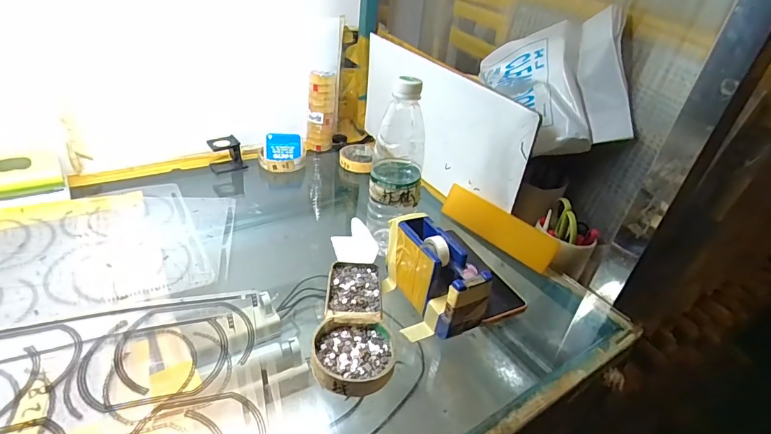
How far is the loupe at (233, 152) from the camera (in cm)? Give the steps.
Edge pixels: (210, 167), (243, 160)
Real span: about 5.8 cm
Apparent span = sqrt((243 - 210)^2 + (167 - 160)^2) = 34 px
Focal length: about 410 px
Distance from the camera = focal length * real span / apparent span = 410 * 5.8 / 34 = 69.9 cm
